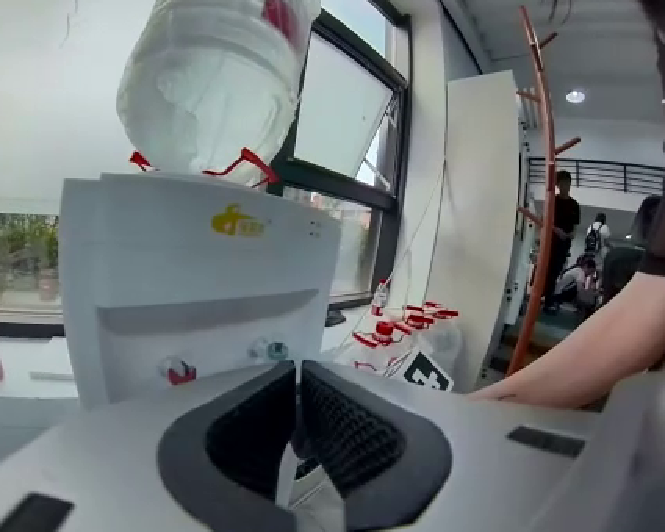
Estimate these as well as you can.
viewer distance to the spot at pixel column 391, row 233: 1.52 m
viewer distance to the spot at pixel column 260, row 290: 0.23 m
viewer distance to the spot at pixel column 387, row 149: 1.47 m
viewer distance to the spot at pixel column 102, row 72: 0.39 m
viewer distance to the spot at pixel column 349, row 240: 1.45 m
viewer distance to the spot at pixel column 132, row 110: 0.17 m
